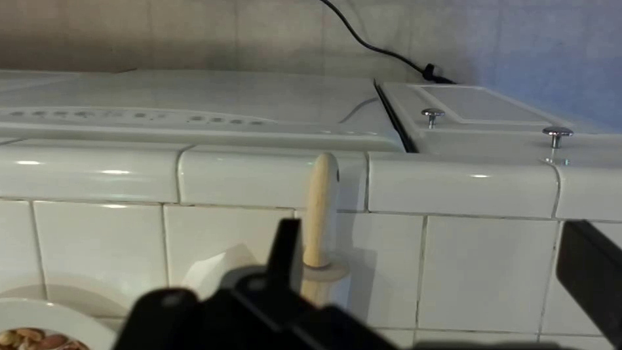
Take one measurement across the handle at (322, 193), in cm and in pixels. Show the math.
Actual size ≈ 9.1 cm
Endpoints: (318, 267), (325, 153)
Apparent size = √((325 - 318)² + (267 - 153)²) = 114 px
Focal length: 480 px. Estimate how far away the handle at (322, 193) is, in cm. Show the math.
Distance = focal length · actual size / apparent size = 480 · 9.1 / 114 = 38.3 cm
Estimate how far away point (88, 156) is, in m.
0.400
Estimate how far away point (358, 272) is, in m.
0.423
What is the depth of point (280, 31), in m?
1.282
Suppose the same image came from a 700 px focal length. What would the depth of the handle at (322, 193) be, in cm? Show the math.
Distance = focal length · actual size / apparent size = 700 · 9.1 / 114 = 55.9 cm
